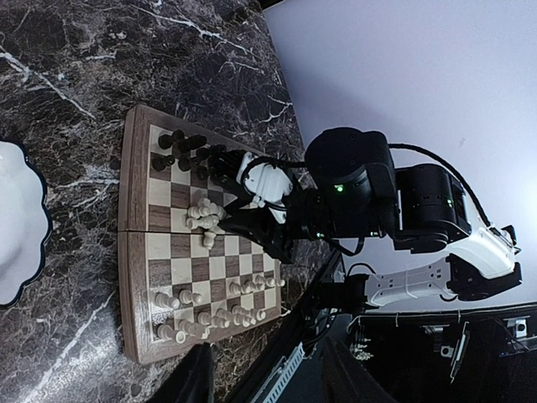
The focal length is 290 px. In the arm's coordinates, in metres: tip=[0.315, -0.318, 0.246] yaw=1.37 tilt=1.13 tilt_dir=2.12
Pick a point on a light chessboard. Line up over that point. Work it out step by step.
Light chessboard: pixel (164, 258)
Spot straight below the gripper: (60, 296)
Offset right in the picture ≈ 0.108 m
Offset up in the picture ≈ 0.045 m
Picture right, in the arm's axes = (cos(yaw), sin(yaw)) = (cos(1.37), sin(1.37)) = (0.199, 0.980)
Picture up, in the arm's axes = (-sin(yaw), cos(yaw)) = (-0.980, 0.199)
Move = offset right · picture right + offset up · picture up = 0.108 · (0.199, 0.980) + 0.045 · (-0.980, 0.199) = (-0.023, 0.115) m
Target = tip + move = (0.315, -0.318) + (-0.023, 0.115) = (0.292, -0.203) m
Length of the move = √((-0.023)² + 0.115²) = 0.117 m
Lined up to begin with (within 0.02 m)? 0.117 ≥ 0.02, so no
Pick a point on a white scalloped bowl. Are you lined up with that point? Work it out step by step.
White scalloped bowl: pixel (25, 220)
Spot straight below the gripper: (60, 296)
Offset right in the picture ≈ -0.045 m
Offset up in the picture ≈ 0.063 m
Picture right, in the arm's axes = (cos(yaw), sin(yaw)) = (cos(1.37), sin(1.37)) = (0.199, 0.980)
Picture up, in the arm's axes = (-sin(yaw), cos(yaw)) = (-0.980, 0.199)
Move = offset right · picture right + offset up · picture up = -0.045 · (0.199, 0.980) + 0.063 · (-0.980, 0.199) = (-0.071, -0.032) m
Target = tip + move = (0.315, -0.318) + (-0.071, -0.032) = (0.244, -0.350) m
Length of the move = √((-0.071)² + (-0.032)²) = 0.078 m
Lined up (within 0.02 m)? 0.078 ≥ 0.02, so no
